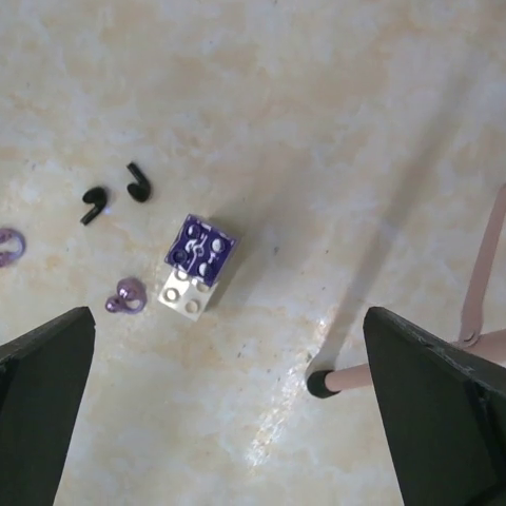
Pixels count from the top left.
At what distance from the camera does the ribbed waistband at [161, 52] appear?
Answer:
I can't see the ribbed waistband here.
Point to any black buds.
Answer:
[94, 202]
